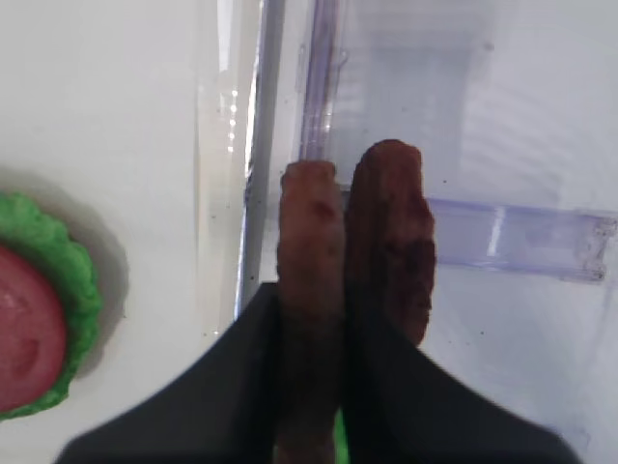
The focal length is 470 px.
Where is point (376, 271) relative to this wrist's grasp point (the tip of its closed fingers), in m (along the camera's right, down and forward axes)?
(0.020, -0.009, 0.019)

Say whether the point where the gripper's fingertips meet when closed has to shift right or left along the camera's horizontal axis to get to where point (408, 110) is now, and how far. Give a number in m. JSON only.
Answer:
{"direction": "right", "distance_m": 0.045}

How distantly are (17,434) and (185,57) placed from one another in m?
0.211

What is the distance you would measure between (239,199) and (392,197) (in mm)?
99

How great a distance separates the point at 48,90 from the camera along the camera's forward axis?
202 mm

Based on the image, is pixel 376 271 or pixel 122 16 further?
pixel 122 16

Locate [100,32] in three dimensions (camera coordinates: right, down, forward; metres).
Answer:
(-0.088, -0.077, 0.198)

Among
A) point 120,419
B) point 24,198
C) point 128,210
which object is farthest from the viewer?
point 128,210

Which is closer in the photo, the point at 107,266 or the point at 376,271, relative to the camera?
the point at 376,271

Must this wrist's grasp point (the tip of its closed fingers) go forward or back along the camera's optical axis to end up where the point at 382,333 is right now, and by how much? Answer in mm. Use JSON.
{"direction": "back", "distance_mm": 32}

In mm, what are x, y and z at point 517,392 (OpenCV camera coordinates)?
(114, 97, 263)

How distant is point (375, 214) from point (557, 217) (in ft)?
0.449

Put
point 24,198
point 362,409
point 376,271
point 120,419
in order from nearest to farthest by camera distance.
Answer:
point 120,419 → point 362,409 → point 376,271 → point 24,198

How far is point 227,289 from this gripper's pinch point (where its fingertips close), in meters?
0.119

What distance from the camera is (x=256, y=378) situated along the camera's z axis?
7.6 cm

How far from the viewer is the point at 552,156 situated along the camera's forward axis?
229 mm

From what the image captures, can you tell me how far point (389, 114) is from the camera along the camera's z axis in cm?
21.8

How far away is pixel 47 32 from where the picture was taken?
196 mm

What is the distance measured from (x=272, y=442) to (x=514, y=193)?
18.2cm

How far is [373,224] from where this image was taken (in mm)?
147

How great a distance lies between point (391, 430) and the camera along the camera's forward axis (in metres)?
0.059

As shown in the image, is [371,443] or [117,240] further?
[117,240]

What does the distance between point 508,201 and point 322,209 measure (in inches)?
6.12

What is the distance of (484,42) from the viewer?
8.36 inches

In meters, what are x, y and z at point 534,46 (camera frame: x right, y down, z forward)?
(0.100, -0.077, 0.214)

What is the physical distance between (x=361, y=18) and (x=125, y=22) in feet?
0.327

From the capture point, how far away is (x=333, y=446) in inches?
4.33
